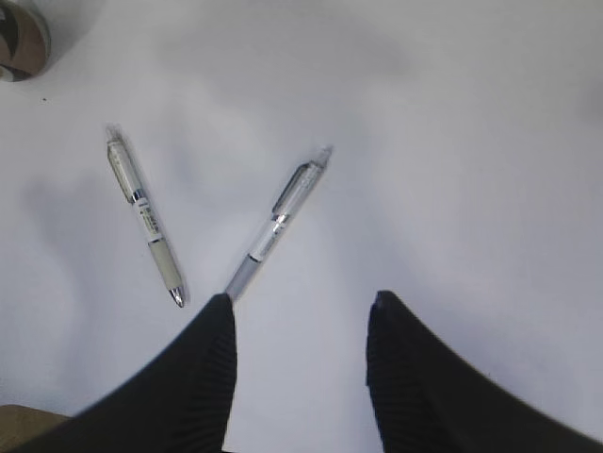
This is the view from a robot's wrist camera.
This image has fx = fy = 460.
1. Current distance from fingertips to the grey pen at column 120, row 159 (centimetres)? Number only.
27.8
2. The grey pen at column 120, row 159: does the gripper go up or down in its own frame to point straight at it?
down
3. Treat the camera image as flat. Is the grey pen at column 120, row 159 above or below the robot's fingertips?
above
